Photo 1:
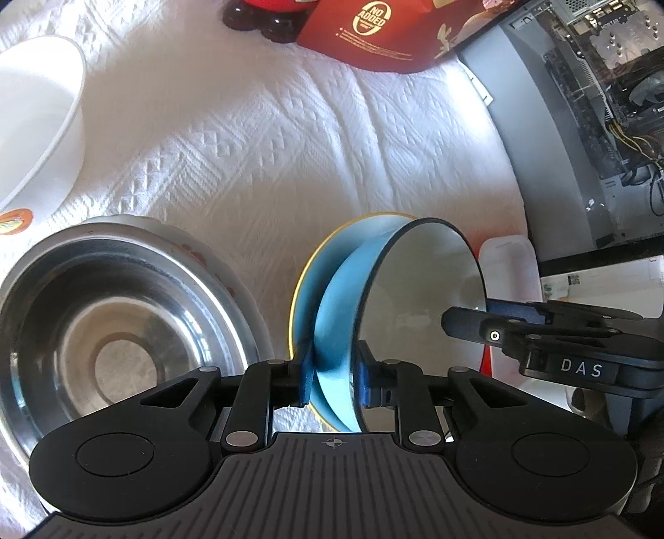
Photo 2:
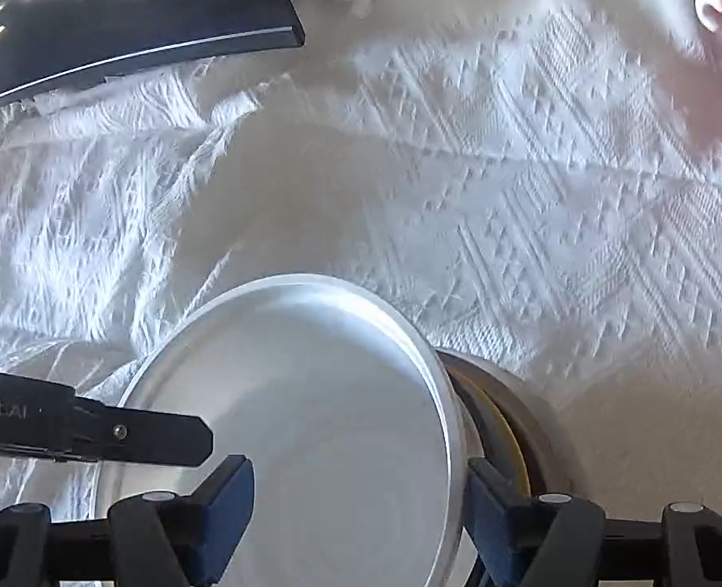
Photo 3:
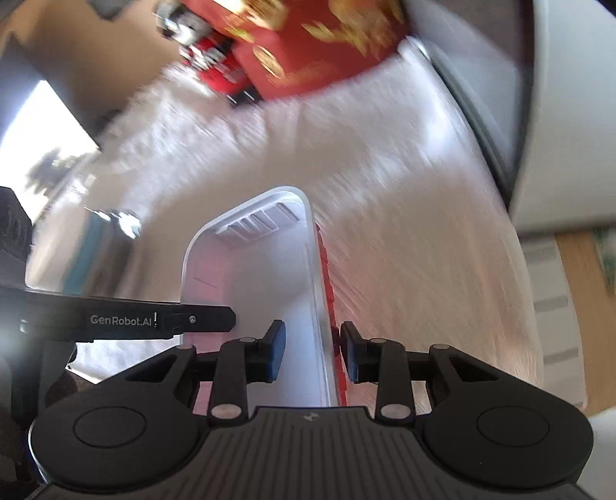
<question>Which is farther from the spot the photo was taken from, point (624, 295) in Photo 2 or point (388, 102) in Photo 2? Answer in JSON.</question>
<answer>{"value": "point (388, 102) in Photo 2"}</answer>
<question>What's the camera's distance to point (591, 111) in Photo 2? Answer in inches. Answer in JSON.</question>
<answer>{"value_in": 14.4}</answer>
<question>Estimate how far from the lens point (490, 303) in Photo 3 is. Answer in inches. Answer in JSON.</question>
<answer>{"value_in": 6.5}</answer>
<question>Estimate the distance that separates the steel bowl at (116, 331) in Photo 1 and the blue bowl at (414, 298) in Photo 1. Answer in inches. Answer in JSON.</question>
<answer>{"value_in": 7.5}</answer>
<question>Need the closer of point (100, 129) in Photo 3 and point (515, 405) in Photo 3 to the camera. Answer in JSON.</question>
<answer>{"value": "point (515, 405) in Photo 3"}</answer>
